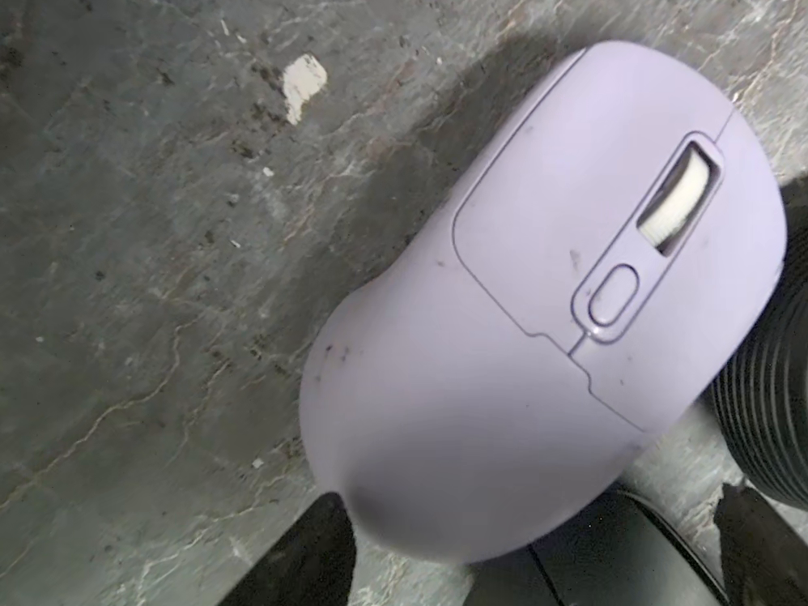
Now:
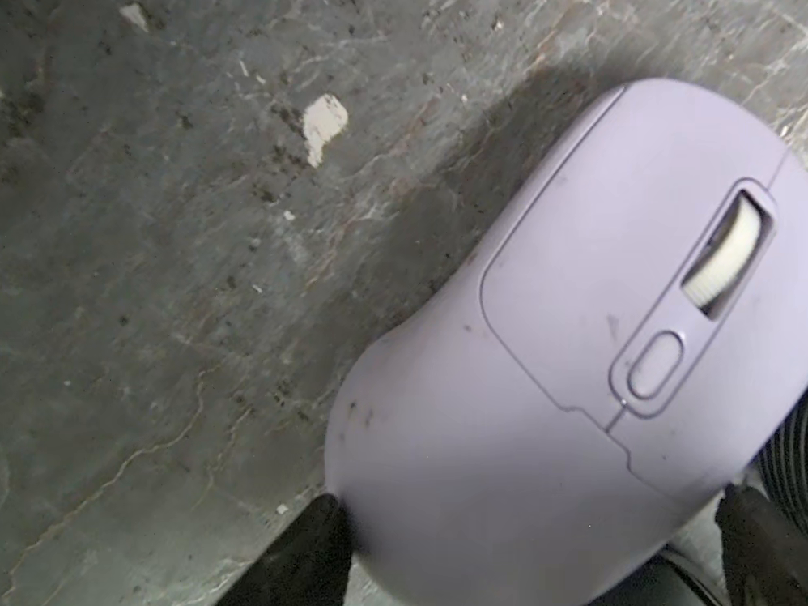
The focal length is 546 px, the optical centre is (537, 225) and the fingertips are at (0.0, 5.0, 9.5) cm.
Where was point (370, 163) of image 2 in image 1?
[348, 121]
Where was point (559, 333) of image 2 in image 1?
[525, 266]
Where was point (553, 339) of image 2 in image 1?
[519, 271]
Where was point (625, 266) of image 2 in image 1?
[586, 206]
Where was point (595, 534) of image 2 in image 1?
[559, 457]
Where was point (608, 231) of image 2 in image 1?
[571, 174]
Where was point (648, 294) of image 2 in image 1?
[607, 231]
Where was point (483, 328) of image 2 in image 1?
[455, 263]
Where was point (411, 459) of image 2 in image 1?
[387, 395]
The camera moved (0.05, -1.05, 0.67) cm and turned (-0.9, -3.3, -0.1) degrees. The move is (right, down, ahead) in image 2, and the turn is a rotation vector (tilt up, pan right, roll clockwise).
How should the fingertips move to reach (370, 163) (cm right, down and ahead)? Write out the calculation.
Same point in image 1: (348, 121)
Lens distortion: small
Corrected for the turn = (348, 121) rotated by (0.9, 3.3, 0.1) degrees = (382, 114)
Parallax in y = 114 - 163 = -49 px
Pixels from centre = 114 - 225 = -111 px
Depth = (focal length * move down - pixels from centre * move ahead) / parallax = (546 * (-1.05) - (-111) * 0.67) / (-49) = (-573.3 - (-74.37)) / (-49) = -498.93 / (-49) = 10.2 cm
Right of the camera = (x - centre x) * depth / focal length = (370 - 537) * 10.2 / 546 = -3.1 cm
Down from the camera = (y - centre y) * depth / focal length = (163 - 225) * 10.2 / 546 = -1.2 cm
Offset = (right, down, depth) - fingertips = (-3.1, -1.2, 10.2) - (0.0, 5.0, 9.5) = (-3.1, -6.2, 0.7) cm
Is that point where the fingertips would close? no
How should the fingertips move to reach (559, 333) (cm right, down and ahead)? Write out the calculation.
Same point in image 1: (525, 266)
Lens distortion: small
Corrected for the turn = (525, 266) rotated by (0.9, 3.3, 0.1) degrees = (556, 257)
Parallax in y = 257 - 333 = -76 px
Pixels from centre = 257 - 225 = 32 px
Depth = (focal length * move down - pixels from centre * move ahead) / parallax = (546 * (-1.05) - 32 * 0.67) / (-76) = (-573.3 - 21.44) / (-76) = -594.74 / (-76) = 7.8 cm
Right of the camera = (x - centre x) * depth / focal length = (559 - 537) * 7.8 / 546 = 0.3 cm
Down from the camera = (y - centre y) * depth / focal length = (333 - 225) * 7.8 / 546 = 1.5 cm
Offset = (right, down, depth) - fingertips = (0.3, 1.5, 7.8) - (0.0, 5.0, 9.5) = (0.3, -3.5, -1.7) cm
Is that point where the fingertips would close? no
